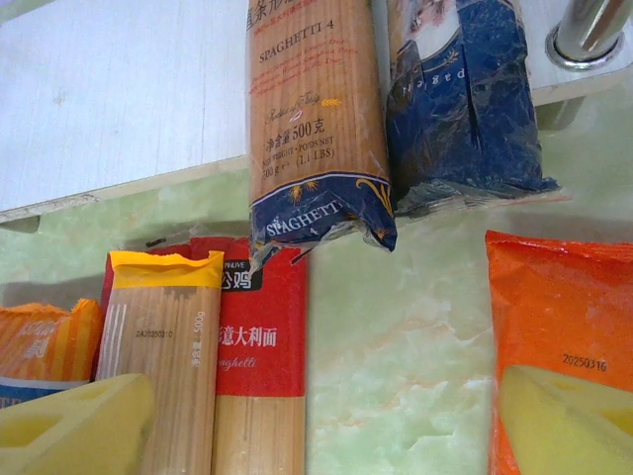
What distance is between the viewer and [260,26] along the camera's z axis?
8.50 inches

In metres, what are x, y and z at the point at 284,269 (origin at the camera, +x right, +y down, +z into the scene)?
(-0.023, 0.021, 0.251)

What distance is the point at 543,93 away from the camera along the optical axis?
18.8 centimetres

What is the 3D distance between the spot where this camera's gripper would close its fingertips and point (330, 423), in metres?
0.168

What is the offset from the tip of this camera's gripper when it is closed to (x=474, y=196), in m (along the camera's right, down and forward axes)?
(0.062, -0.054, 0.065)

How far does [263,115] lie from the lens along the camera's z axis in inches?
7.80

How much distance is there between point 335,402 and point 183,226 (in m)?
0.183

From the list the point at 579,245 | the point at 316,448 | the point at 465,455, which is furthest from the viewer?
the point at 316,448

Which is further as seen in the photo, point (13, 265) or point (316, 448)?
point (13, 265)

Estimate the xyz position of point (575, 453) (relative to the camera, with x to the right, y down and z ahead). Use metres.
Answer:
(0.045, 0.038, 0.067)

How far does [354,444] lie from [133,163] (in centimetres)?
23.3

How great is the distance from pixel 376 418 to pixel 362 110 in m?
0.178

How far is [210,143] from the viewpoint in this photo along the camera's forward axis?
24.3 cm

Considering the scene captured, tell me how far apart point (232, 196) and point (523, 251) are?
0.210 m

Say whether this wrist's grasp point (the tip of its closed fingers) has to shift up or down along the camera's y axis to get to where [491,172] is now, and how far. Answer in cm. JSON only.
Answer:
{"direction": "up", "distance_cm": 6.1}

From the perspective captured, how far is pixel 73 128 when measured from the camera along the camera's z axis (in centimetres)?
29.3

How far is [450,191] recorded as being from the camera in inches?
6.30

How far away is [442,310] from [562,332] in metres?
0.070

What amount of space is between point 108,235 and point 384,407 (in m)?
0.273

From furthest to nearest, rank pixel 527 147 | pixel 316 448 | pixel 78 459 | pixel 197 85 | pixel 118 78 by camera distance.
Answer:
pixel 118 78 → pixel 197 85 → pixel 316 448 → pixel 527 147 → pixel 78 459

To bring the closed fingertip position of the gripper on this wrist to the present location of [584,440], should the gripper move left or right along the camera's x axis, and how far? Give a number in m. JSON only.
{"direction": "right", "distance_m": 0.043}

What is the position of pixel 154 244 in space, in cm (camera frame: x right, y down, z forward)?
(-13.7, 0.6, 32.0)

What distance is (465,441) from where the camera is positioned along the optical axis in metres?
0.214

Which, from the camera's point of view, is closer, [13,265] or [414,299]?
[414,299]

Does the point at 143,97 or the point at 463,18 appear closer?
the point at 463,18

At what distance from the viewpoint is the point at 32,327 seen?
0.958 ft

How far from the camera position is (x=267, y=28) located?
0.212 m
